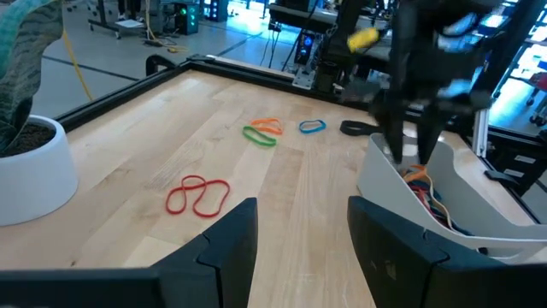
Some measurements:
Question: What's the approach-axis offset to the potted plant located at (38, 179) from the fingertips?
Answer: ~13.9 cm

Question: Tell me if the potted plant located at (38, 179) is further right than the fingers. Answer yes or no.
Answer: No

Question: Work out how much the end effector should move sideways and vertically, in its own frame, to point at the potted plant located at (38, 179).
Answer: Left: 23.5 cm, then down: 5.3 cm

